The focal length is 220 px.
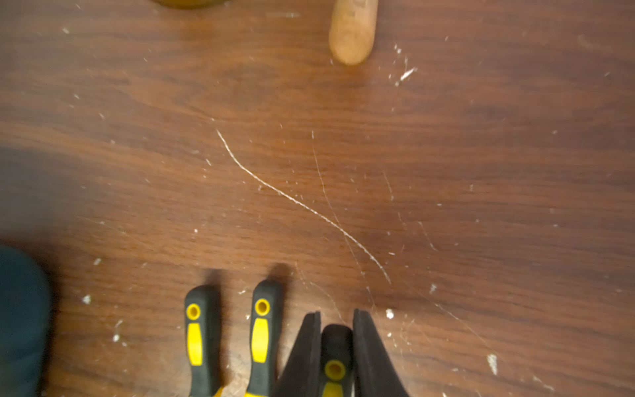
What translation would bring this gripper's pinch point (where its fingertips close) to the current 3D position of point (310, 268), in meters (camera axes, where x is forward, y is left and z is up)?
(0.044, 0.009, 0.010)

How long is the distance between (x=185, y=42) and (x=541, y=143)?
0.251 metres

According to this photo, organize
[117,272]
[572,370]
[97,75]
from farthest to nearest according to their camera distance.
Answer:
[97,75] → [117,272] → [572,370]

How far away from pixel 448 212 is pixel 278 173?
10.9 cm

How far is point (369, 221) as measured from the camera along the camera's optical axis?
0.456ft

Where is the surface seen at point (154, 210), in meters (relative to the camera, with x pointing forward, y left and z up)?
(0.156, 0.119, -0.007)

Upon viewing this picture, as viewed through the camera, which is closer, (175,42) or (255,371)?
(255,371)

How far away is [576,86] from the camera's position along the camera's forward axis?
0.134m

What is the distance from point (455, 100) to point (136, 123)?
0.226 meters

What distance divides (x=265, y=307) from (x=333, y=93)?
133 mm

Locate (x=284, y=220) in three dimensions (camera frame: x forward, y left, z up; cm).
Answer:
(14.5, 2.5, -1.3)

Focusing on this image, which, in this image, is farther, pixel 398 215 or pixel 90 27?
pixel 90 27

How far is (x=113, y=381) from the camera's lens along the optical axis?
0.479 feet

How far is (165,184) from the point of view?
0.517ft

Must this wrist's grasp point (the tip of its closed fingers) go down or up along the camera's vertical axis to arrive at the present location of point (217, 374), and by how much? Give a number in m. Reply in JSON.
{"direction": "down", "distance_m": 0.048}

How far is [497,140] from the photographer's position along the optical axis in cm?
13.6

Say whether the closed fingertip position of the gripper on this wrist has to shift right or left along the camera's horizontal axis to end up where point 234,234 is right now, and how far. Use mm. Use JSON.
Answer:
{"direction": "left", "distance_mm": 59}

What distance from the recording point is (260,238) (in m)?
0.145

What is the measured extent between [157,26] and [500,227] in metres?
0.276

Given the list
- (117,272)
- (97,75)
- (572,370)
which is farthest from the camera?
(97,75)

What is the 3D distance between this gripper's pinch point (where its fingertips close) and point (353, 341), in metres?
0.019

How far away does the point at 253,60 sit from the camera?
0.161 metres

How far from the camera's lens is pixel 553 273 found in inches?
4.89

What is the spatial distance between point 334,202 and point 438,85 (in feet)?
0.320

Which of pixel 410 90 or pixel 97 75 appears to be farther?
pixel 97 75

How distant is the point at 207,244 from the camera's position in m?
0.149

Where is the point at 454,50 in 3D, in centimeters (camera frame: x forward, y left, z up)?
(14.5, -8.5, 9.1)
